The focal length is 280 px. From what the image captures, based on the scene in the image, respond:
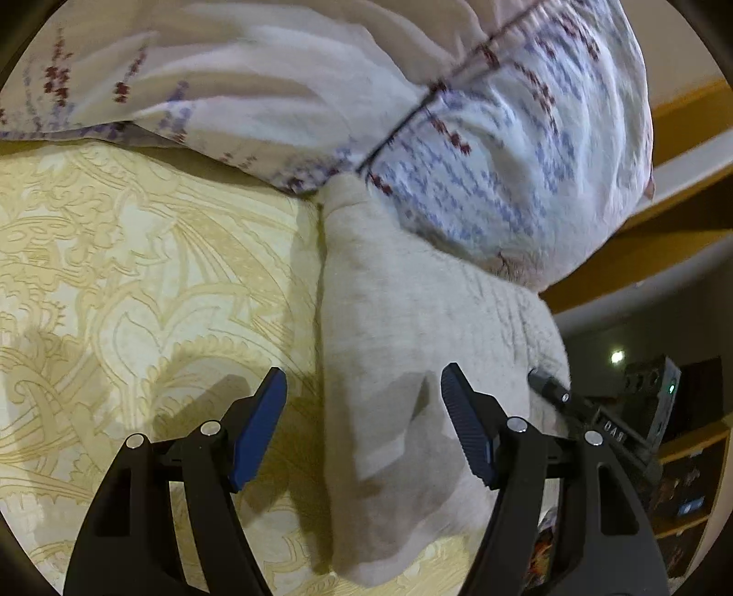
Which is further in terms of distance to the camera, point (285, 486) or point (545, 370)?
point (545, 370)

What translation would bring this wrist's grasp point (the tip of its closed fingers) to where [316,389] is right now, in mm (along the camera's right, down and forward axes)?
(-28, 19, 26)

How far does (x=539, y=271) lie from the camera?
314mm

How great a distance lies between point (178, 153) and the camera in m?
0.138

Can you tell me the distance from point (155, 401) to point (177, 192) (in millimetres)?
116

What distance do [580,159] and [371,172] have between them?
0.194 meters

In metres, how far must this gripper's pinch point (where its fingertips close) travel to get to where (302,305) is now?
0.061

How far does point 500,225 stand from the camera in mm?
232

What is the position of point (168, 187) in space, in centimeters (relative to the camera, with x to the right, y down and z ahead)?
(-11.7, -6.6, 12.9)

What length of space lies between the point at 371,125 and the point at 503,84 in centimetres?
10.6

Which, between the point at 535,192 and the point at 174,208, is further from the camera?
the point at 535,192

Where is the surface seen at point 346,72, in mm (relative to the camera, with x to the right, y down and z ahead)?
(-10, -123, 118)

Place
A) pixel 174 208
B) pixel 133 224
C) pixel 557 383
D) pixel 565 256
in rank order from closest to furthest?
1. pixel 133 224
2. pixel 174 208
3. pixel 557 383
4. pixel 565 256

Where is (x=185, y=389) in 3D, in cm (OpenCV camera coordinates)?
(-8.3, 4.3, 10.7)

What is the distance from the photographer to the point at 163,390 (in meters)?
0.100

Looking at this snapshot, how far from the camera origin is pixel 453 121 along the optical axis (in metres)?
0.167

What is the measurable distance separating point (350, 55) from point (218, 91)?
0.235 ft

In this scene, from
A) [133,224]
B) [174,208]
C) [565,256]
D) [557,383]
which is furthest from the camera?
[565,256]

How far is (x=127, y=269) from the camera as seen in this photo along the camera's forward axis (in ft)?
0.332

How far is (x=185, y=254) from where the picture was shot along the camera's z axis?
0.415 ft

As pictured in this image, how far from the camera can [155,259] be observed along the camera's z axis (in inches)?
4.47

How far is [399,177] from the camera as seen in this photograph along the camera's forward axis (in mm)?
196

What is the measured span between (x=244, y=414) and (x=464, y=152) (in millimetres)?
204

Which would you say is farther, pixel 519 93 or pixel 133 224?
pixel 519 93

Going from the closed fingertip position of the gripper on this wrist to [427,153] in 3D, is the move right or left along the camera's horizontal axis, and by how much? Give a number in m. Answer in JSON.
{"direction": "right", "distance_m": 0.045}

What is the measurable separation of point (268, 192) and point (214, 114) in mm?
74

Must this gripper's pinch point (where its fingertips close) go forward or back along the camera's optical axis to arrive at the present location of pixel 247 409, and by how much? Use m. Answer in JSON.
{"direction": "back", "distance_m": 0.047}
